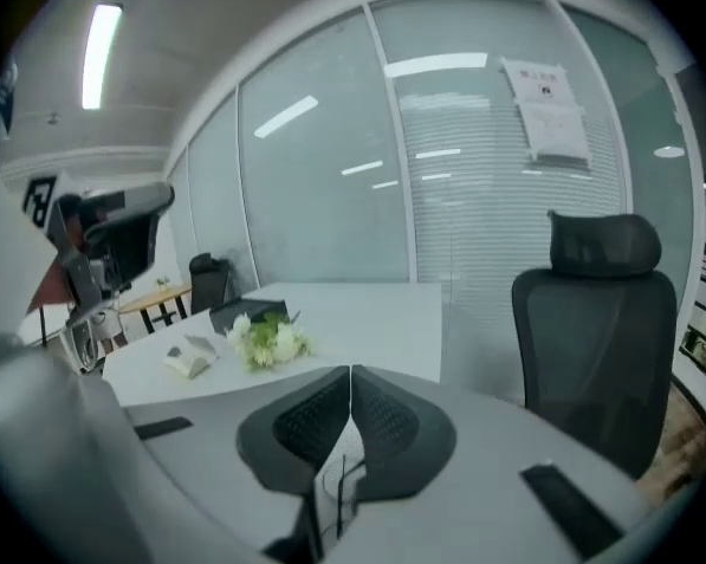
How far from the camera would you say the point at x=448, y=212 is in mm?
It's about 663 mm away.
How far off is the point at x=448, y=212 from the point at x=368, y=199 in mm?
Somewhere around 361 mm.
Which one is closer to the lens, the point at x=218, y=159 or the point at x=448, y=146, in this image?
the point at x=448, y=146
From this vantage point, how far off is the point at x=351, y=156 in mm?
750 mm, roughly.
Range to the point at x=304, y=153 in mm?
I'd estimate 833 mm.
